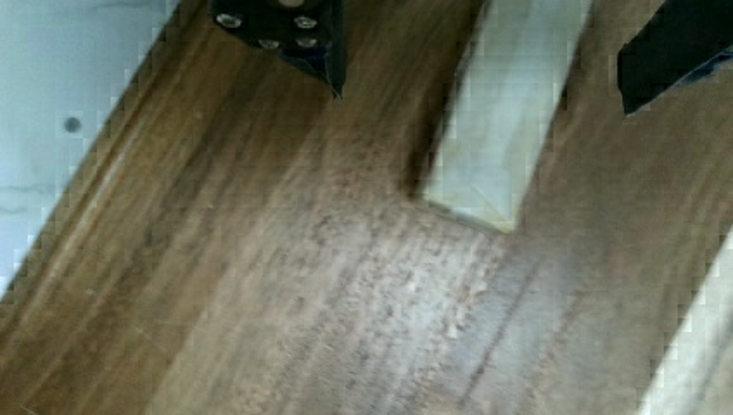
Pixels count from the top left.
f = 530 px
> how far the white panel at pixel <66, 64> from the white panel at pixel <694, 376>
about 0.274m
